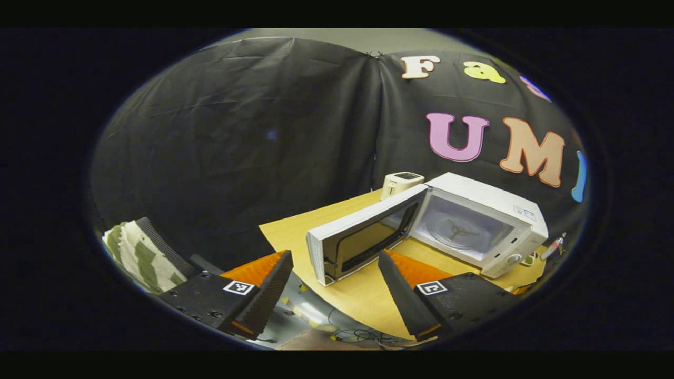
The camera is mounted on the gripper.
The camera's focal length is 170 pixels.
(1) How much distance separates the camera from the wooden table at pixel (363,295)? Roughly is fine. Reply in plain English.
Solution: About 12 inches.
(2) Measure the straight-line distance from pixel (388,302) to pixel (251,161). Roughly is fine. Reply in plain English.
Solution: Somewhere around 28 inches.
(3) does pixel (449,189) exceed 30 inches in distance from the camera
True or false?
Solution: false
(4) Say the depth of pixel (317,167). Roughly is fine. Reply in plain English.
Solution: It's roughly 31 inches from the lens.
